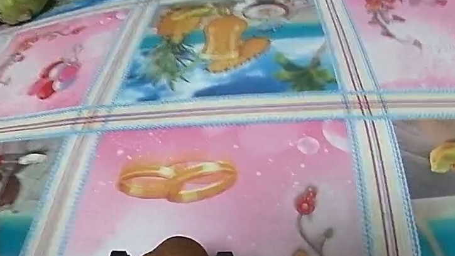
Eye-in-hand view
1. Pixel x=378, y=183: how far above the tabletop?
Approximately 0 mm.
